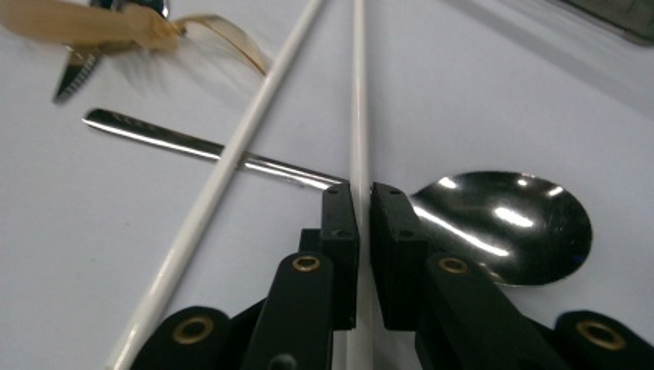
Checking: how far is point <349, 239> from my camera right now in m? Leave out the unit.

0.072

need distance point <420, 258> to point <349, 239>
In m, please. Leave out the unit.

0.016

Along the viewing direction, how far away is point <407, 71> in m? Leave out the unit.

0.139

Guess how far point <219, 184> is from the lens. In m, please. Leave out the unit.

0.124

